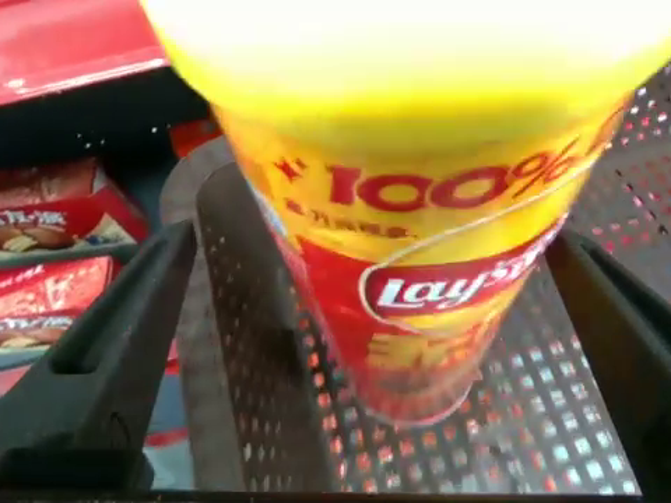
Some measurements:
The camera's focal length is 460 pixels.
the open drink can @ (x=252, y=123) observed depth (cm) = not in view
